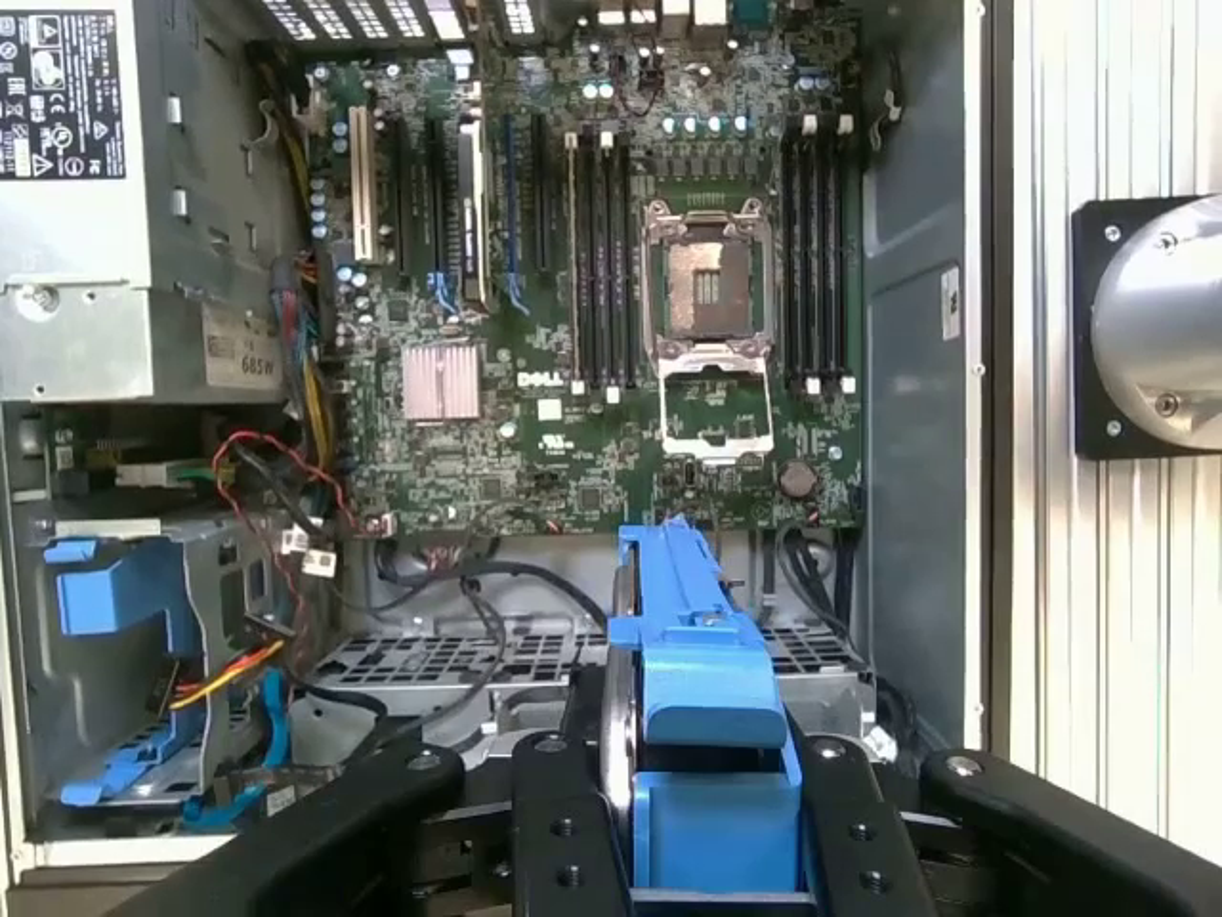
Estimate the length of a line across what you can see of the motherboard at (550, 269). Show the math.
Actual size ≈ 31.5 cm
Edge pixels: (321, 274), (859, 263)
Size in the image = √((859 - 321)² + (274 - 263)²) = 538 px
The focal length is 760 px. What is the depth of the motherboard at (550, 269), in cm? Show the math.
Distance = focal length × actual size / size in the image = 760 × 31.5 / 538 = 44.5 cm
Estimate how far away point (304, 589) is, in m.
0.408
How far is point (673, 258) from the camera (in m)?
0.441
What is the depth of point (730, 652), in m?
0.108
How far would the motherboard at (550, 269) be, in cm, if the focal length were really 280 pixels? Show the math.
Distance = focal length × actual size / size in the image = 280 × 31.5 / 538 = 16.4 cm
